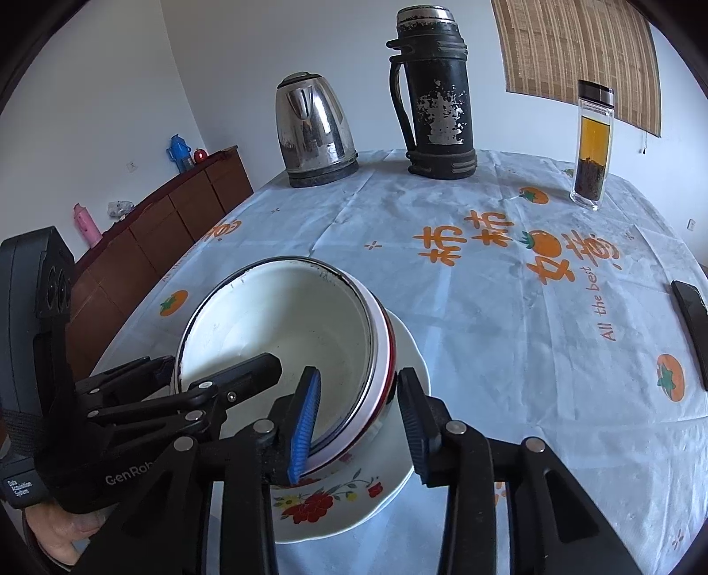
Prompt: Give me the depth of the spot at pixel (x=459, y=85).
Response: 0.305 metres.

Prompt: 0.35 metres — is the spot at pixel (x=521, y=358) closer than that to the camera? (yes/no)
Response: Yes.

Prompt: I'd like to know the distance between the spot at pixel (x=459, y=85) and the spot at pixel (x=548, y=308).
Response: 0.370 metres.

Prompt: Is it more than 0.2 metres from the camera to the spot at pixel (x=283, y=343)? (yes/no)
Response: No.

